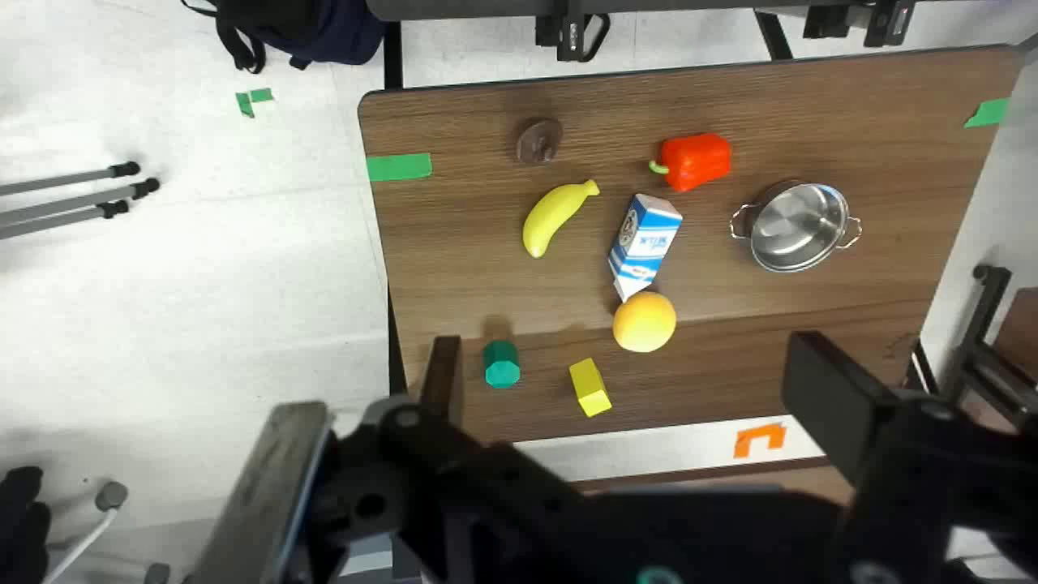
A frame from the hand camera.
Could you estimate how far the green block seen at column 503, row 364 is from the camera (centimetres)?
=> 67.2 cm
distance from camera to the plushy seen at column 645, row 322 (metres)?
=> 0.665 m
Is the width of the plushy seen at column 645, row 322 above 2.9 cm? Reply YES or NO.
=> YES
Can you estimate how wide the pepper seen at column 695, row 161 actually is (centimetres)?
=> 5.0 cm
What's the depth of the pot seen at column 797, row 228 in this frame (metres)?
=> 0.642 m
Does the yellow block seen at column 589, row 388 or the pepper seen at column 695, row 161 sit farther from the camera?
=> the yellow block
